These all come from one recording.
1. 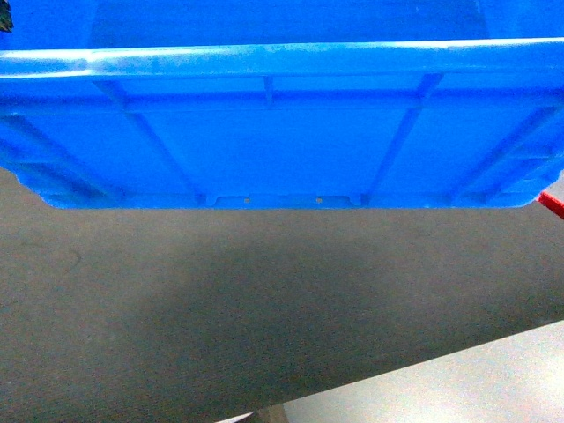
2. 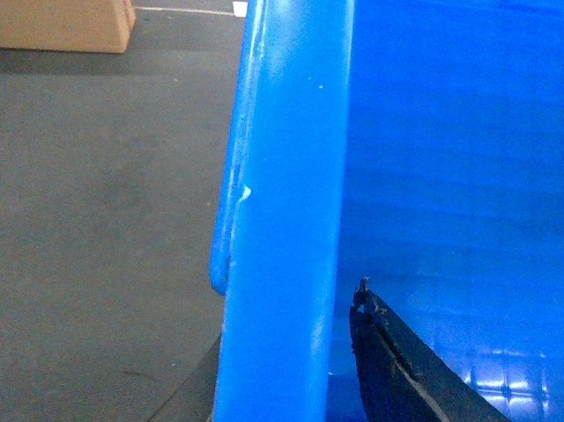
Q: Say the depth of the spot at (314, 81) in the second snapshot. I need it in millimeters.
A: about 65 mm
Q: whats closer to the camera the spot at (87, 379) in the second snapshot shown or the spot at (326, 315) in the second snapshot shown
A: the spot at (326, 315) in the second snapshot shown
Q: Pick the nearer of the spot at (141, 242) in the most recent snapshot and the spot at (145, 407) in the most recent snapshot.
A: the spot at (145, 407) in the most recent snapshot
